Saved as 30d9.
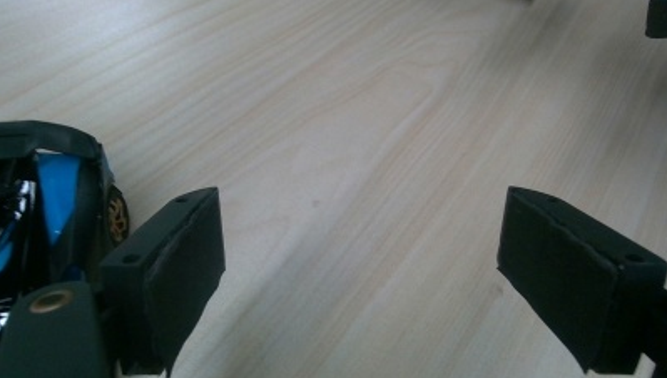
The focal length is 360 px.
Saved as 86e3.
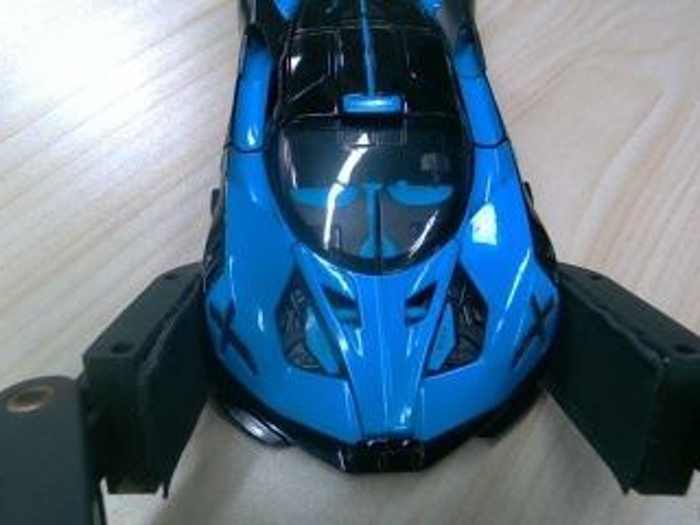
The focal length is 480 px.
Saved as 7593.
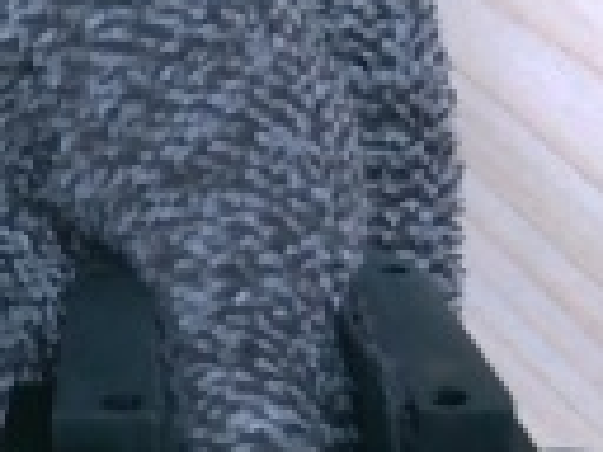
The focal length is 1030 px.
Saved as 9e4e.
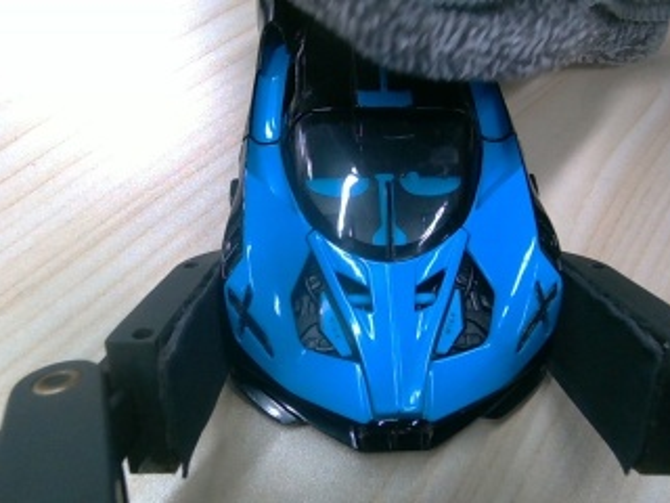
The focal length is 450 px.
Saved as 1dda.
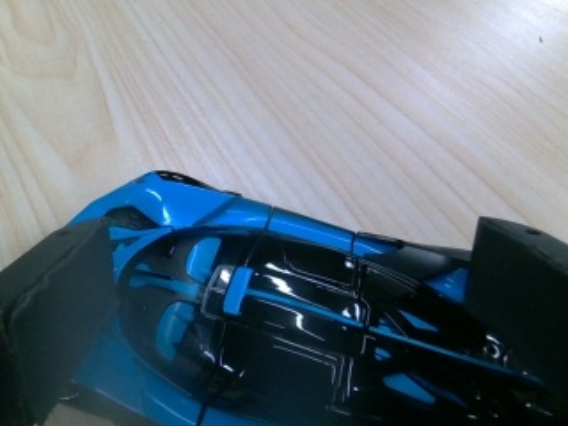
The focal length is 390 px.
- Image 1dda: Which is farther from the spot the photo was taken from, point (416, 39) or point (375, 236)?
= point (416, 39)
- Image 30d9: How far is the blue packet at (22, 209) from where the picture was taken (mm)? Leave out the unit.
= 110
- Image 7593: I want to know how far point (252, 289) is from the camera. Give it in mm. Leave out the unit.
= 90
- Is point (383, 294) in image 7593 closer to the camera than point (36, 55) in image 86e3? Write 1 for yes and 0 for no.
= 1
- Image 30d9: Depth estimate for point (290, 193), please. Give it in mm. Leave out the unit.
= 163
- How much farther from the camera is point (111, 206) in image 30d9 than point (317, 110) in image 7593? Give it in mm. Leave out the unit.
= 34
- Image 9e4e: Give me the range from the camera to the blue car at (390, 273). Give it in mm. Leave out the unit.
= 78
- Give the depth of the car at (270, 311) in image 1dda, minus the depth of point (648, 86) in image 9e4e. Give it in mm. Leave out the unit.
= -65
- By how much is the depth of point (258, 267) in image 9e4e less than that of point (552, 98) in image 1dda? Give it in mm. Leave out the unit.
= 101
